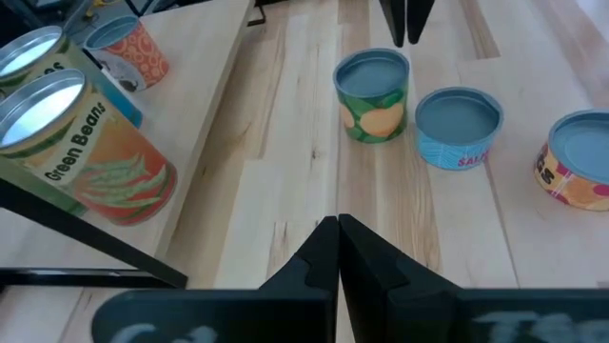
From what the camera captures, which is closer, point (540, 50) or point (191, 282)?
point (191, 282)

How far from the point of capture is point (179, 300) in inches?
1.38

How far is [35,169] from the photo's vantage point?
0.599 feet

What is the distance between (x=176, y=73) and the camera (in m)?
0.364

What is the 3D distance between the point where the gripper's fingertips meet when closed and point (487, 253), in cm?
15.9

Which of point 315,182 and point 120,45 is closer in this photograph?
point 315,182

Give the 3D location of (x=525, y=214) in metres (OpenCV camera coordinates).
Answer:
(0.158, 0.029, 0.221)

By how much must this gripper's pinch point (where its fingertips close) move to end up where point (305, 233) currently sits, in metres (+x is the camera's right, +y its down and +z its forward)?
(-0.011, 0.030, 0.145)

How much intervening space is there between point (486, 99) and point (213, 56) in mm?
296

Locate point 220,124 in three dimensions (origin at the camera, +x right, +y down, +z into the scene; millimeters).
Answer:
(-102, -59, 362)

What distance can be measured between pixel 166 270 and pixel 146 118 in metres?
0.175

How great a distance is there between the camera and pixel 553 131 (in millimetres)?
214

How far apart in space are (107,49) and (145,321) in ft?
1.201

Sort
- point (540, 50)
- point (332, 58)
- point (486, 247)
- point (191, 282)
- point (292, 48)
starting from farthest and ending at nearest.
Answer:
point (292, 48), point (332, 58), point (540, 50), point (191, 282), point (486, 247)

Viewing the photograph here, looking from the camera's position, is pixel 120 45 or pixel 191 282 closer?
pixel 191 282

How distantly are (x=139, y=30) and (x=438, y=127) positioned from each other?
321mm

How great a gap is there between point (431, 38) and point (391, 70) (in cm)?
13.3

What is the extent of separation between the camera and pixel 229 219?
0.925 ft

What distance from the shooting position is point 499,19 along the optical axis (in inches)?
13.61

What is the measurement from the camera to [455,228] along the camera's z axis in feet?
0.747

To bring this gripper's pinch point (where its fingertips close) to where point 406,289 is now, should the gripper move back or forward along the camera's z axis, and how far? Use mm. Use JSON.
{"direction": "back", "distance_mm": 52}

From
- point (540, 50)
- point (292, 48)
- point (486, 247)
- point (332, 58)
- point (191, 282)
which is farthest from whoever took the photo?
point (292, 48)

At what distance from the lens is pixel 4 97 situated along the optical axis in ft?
0.722

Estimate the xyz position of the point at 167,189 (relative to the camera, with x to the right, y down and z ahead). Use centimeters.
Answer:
(-11.3, 1.1, 25.0)

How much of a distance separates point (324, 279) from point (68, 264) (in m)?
0.266

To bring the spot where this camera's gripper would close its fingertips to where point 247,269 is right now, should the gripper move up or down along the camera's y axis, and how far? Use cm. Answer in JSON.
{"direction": "down", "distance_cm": 5.7}

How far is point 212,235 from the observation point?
0.277m
